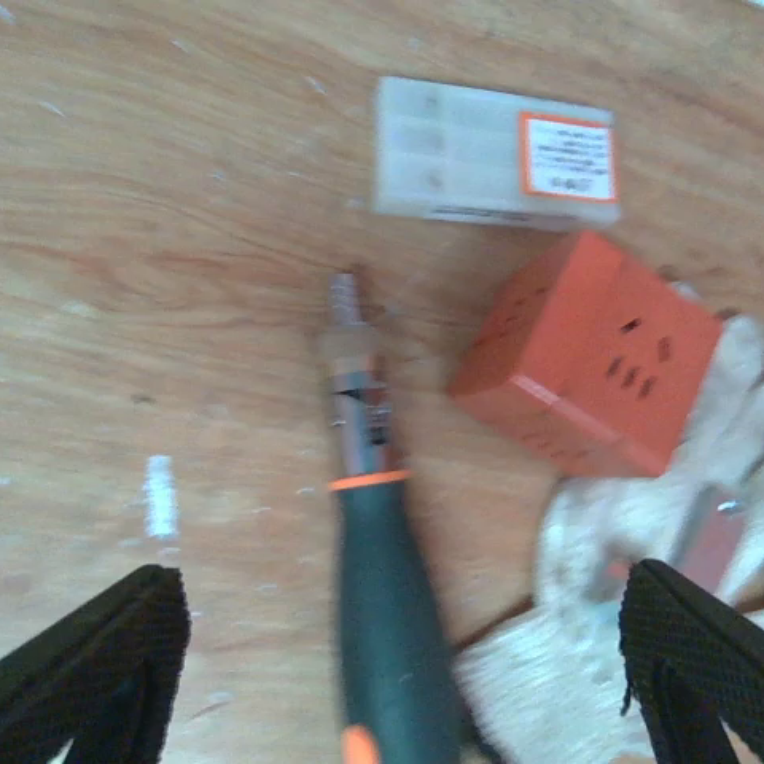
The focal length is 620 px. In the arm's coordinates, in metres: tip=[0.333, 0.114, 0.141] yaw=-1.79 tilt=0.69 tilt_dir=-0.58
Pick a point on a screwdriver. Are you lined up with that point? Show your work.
Screwdriver: pixel (401, 715)
Where the gripper would land if lowered vertically: (311, 532)
Error right in the picture ≈ 0.024 m
Error up in the picture ≈ -0.051 m
Picture right, in the arm's axes = (cos(yaw), sin(yaw)) = (cos(-1.79), sin(-1.79)) = (-0.217, -0.976)
Picture up, in the arm's axes = (-sin(yaw), cos(yaw)) = (0.976, -0.217)
Move = error right × picture right + error up × picture up = 0.024 × (-0.217, -0.976) + (-0.051) × (0.976, -0.217) = (-0.055, -0.012) m
Target = tip + move = (0.333, 0.114) + (-0.055, -0.012) = (0.278, 0.102) m
Distance to move = √((-0.055)² + (-0.012)²) = 0.056 m
Lined up (within 0.02 m)? 0.056 ≥ 0.02, so no
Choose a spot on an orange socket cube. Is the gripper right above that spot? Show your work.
Orange socket cube: pixel (586, 365)
Where the gripper would land if lowered vertically: (311, 532)
Error right in the picture ≈ 0.075 m
Error up in the picture ≈ 0.050 m
Picture right, in the arm's axes = (cos(yaw), sin(yaw)) = (cos(-1.79), sin(-1.79)) = (-0.217, -0.976)
Picture up, in the arm's axes = (-sin(yaw), cos(yaw)) = (0.976, -0.217)
Move = error right × picture right + error up × picture up = 0.075 × (-0.217, -0.976) + 0.050 × (0.976, -0.217) = (0.033, -0.084) m
Target = tip + move = (0.333, 0.114) + (0.033, -0.084) = (0.366, 0.030) m
Distance to move = √(0.033² + (-0.084)²) = 0.090 m
Lined up (within 0.02 m)? 0.090 ≥ 0.02, so no
